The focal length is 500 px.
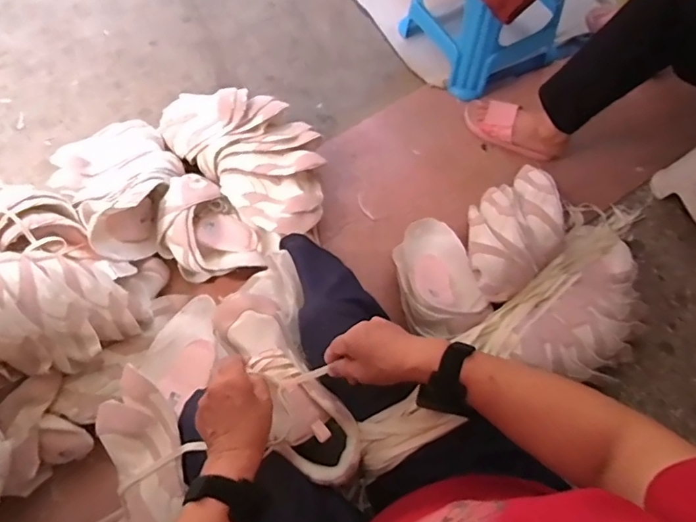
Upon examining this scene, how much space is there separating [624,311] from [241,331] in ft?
2.399

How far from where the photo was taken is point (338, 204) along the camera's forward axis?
1.127m

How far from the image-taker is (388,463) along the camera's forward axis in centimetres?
55.9

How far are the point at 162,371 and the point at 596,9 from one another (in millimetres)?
1392

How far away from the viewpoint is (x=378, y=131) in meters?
1.185

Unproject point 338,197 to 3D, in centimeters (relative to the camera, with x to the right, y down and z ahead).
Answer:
(-2.2, -14.3, 113.1)

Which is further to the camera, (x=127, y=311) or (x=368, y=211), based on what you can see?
(x=368, y=211)

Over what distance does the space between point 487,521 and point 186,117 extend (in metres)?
0.999

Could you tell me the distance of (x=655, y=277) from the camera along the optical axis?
111.6 centimetres

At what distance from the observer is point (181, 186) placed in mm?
996

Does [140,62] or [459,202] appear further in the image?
[140,62]

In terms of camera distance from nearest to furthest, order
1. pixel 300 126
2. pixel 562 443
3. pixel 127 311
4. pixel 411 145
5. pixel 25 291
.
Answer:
1. pixel 562 443
2. pixel 25 291
3. pixel 127 311
4. pixel 300 126
5. pixel 411 145

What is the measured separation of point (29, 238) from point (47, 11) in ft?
3.033

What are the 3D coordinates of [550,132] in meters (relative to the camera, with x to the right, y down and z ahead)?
(0.452, -0.286, 1.115)

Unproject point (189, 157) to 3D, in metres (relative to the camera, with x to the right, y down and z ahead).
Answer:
(-0.342, -0.224, 1.085)

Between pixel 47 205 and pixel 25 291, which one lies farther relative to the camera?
pixel 47 205

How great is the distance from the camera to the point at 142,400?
0.606m

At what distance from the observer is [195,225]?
1.022 meters

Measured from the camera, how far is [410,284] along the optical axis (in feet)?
3.148

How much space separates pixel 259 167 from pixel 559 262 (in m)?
0.631

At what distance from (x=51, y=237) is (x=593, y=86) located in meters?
1.064

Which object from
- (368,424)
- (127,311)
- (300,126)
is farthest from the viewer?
(300,126)

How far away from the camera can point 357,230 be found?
3.647 ft
